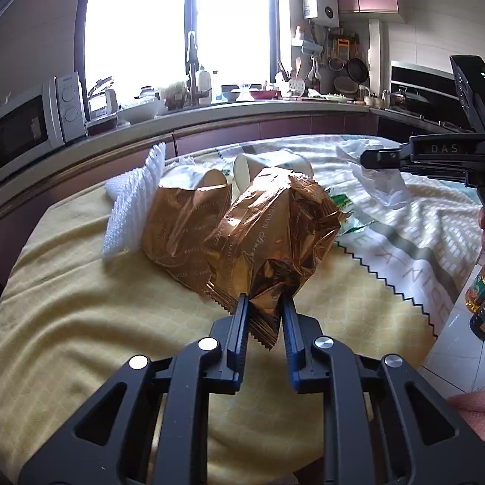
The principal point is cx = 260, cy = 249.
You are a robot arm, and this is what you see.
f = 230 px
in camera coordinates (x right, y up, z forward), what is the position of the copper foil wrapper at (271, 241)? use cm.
(0.4, 0.0, 11.5)
